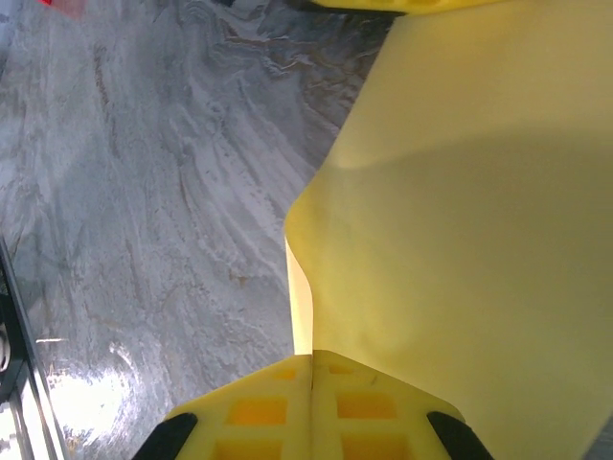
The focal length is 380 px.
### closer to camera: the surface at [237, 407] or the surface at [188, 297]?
The surface at [237, 407].

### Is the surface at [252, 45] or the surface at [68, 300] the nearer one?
The surface at [252, 45].

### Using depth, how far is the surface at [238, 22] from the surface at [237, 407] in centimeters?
17.3 centimeters.

